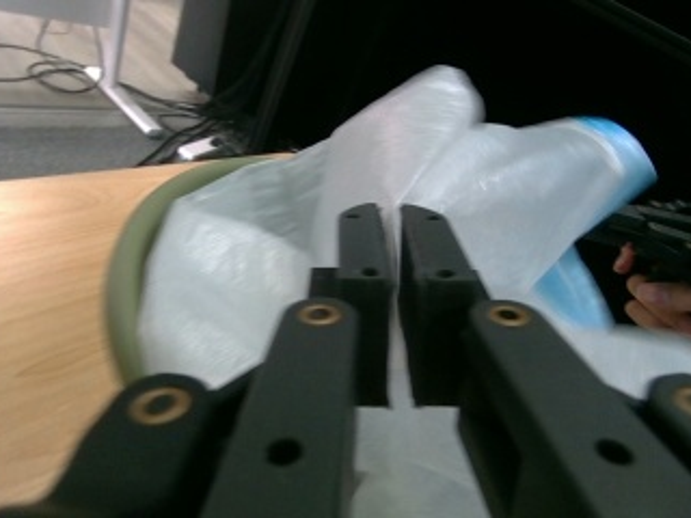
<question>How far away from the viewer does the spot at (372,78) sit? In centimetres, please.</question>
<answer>Around 153.6 cm.</answer>
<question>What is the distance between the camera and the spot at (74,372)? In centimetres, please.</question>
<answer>33.0 cm from the camera.</answer>
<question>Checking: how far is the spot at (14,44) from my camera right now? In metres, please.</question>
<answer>I'd say 1.926 m.</answer>
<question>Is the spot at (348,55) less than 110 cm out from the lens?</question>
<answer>nope</answer>
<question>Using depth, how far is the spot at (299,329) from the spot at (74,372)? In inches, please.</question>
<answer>approx 12.7 in</answer>
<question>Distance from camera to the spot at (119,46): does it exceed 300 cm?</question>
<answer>nope</answer>
